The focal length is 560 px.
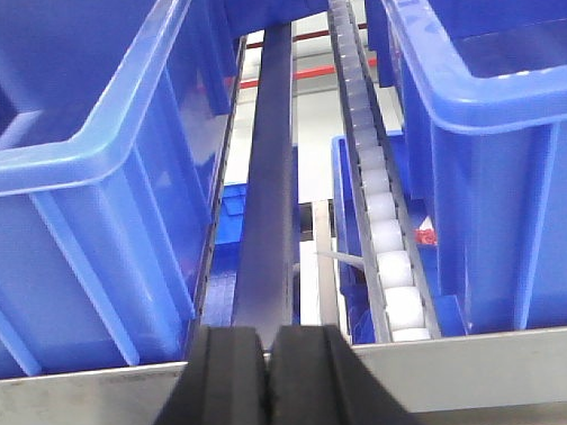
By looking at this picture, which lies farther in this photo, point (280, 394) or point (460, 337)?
point (460, 337)

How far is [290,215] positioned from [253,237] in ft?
0.12

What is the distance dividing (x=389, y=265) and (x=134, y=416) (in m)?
0.20

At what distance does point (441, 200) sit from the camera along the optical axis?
29.6 centimetres

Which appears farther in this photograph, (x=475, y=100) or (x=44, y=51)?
(x=44, y=51)

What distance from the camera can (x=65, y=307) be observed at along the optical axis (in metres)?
0.30

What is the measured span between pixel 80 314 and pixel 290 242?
0.15m

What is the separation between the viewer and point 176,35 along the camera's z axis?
0.38 meters

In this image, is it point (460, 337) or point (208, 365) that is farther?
point (460, 337)

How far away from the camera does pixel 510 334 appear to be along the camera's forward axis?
30.8 centimetres

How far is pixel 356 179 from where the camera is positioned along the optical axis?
1.654ft

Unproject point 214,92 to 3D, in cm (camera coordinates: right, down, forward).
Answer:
(-7.0, -12.1, 56.3)

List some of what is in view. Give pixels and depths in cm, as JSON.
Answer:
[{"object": "dark metal beam", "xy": [271, 188], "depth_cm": 45.3}, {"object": "horizontal steel rail", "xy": [491, 380], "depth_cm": 32.5}, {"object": "blue crate", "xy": [63, 188], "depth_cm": 25.1}, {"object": "white roller track", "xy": [383, 222], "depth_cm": 44.0}]

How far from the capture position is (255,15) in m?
0.73

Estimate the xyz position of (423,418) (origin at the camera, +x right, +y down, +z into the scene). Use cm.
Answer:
(8.3, 12.3, 33.8)

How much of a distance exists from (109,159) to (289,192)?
21.9 centimetres

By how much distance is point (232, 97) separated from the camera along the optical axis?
65.0 centimetres

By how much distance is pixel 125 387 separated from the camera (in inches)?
12.87
